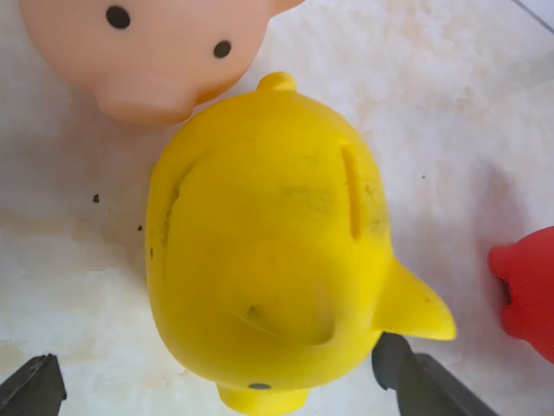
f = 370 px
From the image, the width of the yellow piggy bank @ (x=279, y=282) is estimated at 8.7 centimetres.
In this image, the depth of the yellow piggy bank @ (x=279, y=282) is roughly 10.4 centimetres.
